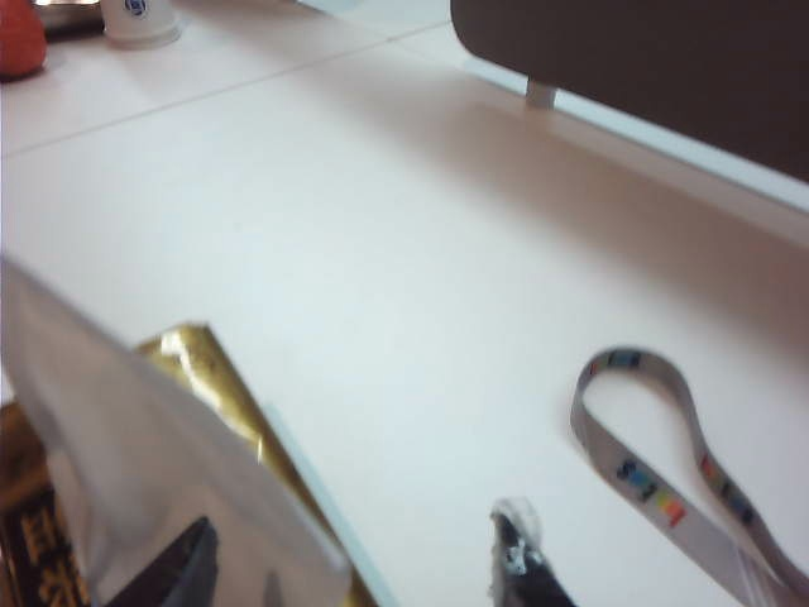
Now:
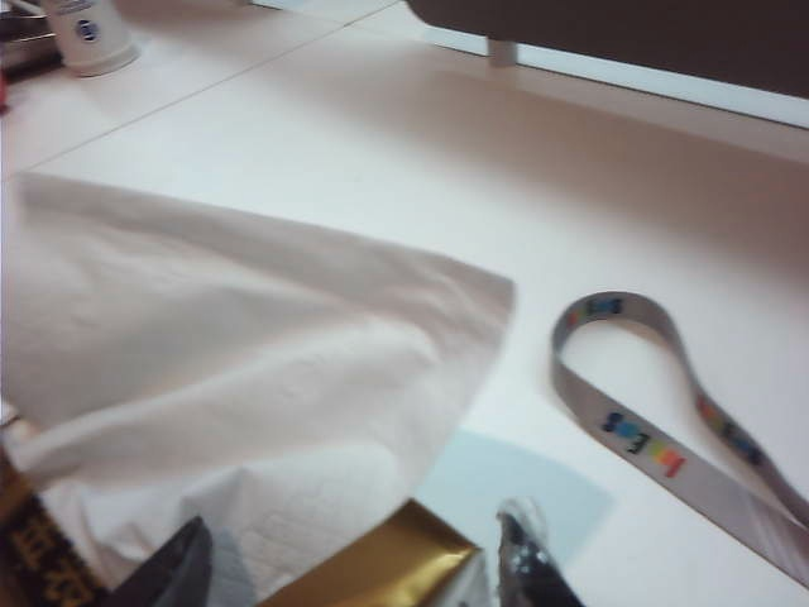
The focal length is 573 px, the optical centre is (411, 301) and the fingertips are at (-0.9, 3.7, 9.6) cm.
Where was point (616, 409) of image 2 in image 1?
[628, 457]
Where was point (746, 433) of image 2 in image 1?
[743, 495]
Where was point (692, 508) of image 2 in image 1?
[688, 557]
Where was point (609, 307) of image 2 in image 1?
[628, 361]
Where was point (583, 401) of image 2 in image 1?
[600, 447]
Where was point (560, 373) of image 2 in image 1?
[582, 417]
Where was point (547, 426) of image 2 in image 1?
[563, 466]
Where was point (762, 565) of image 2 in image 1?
out of view
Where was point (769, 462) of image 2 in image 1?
[759, 522]
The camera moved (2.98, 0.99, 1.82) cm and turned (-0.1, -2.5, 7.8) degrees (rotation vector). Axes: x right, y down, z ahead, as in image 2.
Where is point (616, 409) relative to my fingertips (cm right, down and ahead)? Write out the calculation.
Same point in image 1: (628, 457)
Lens distortion: small
Corrected for the turn = (628, 457) rotated by (0.1, 2.5, -7.8) degrees = (677, 426)
Shift in x = 677 - 616 = 61 px
Pixels from centre = 677 - 411 = 266 px
Depth = (focal length * move right - pixels from centre * move ahead) / shift = (573 * 2.98 - 266 * 1.82) / 61 = (1707.54 - 484.12) / 61 = 1223.42 / 61 = 20.1 cm
Right of the camera = (x - centre x) * depth / focal length = (616 - 411) * 20.1 / 573 = 7.2 cm
Down from the camera = (y - centre y) * depth / focal length = (409 - 301) * 20.1 / 573 = 3.8 cm
From the fingertips = (right, down, depth) - fingertips = (7.2, 3.8, 20.1) - (-0.9, 3.7, 9.6) = (8.1, 0.1, 10.5) cm
Would the fingertips close on that exact spot? no
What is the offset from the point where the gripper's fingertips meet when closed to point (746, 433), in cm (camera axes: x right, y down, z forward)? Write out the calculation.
Same point in image 1: (743, 495)
Lens distortion: small
Corrected for the turn = (743, 495) rotated by (0.1, 2.5, -7.8) degrees = (801, 449)
Shift in x = 801 - 746 = 55 px
Pixels from centre = 801 - 411 = 390 px
Depth = (focal length * move right - pixels from centre * move ahead) / shift = (573 * 2.98 - 390 * 1.82) / 55 = (1707.54 - 709.8) / 55 = 997.74 / 55 = 18.1 cm
Right of the camera ~ 10.4 cm
Down from the camera ~ 4.1 cm
From the fingertips = (right, down, depth) - fingertips = (10.4, 4.1, 18.1) - (-0.9, 3.7, 9.6) = (11.3, 0.4, 8.5) cm
Would the fingertips close on that exact spot? no
